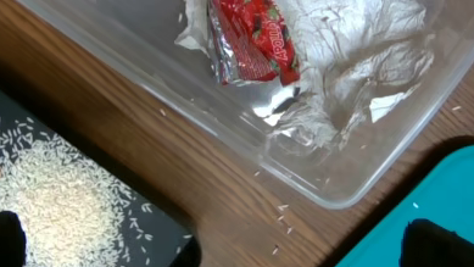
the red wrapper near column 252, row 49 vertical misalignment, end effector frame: down 2.3cm
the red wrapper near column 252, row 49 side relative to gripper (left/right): right
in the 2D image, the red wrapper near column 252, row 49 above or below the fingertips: above
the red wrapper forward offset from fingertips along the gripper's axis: 19.6cm
